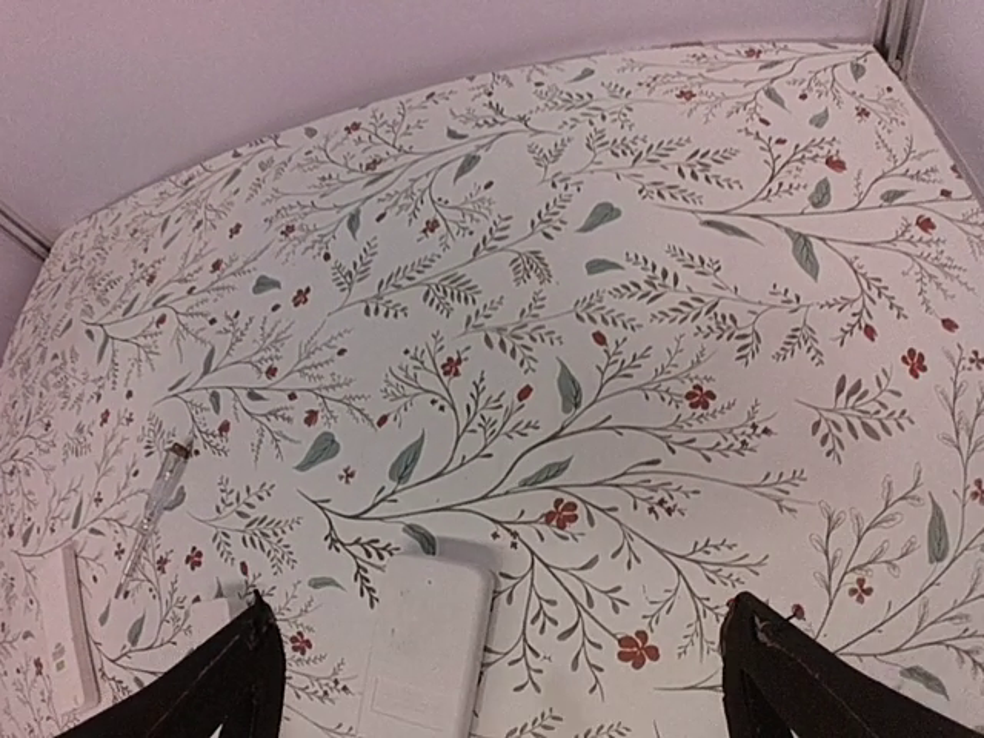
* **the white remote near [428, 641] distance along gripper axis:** 83 mm.
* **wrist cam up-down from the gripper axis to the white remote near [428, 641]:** 123 mm down.
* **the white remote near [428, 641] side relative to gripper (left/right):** Left.
